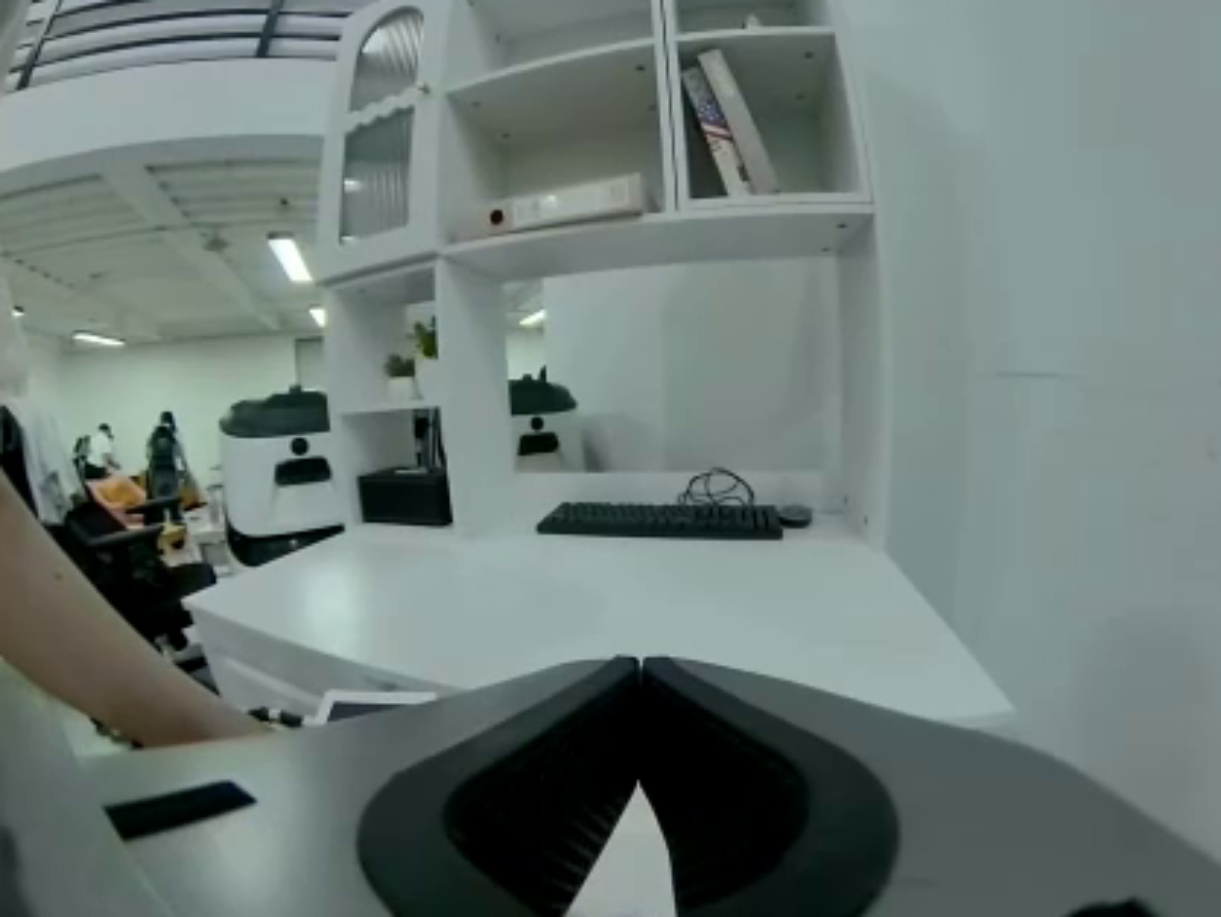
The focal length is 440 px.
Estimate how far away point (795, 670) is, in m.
0.363
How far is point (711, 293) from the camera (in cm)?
114.9
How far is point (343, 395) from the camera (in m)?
0.738
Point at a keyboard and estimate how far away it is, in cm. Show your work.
Location: (588, 521)
Edges: (544, 519), (781, 523)
Apparent size = √((781 − 544)² + (523 − 519)²) = 237 px
True size ≈ 41.4 cm
Distance from the camera = focal length × true size ÷ apparent size = 440 × 41.4 ÷ 237 = 76.9 cm
